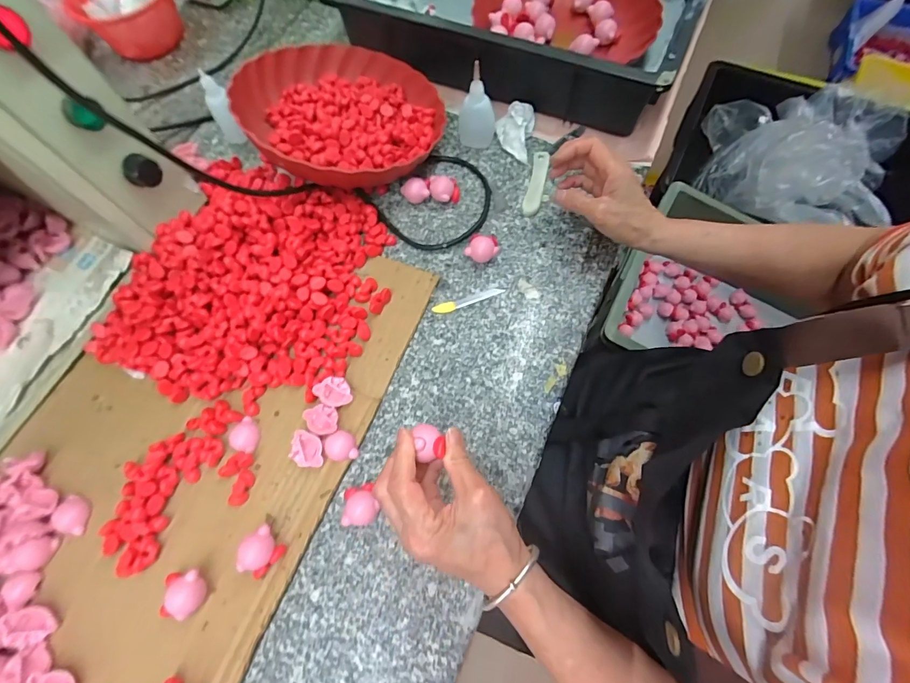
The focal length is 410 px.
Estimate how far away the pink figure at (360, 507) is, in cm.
37.0
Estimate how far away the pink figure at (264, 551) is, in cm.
35.1
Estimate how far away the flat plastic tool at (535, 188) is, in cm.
50.9
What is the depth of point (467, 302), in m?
0.454
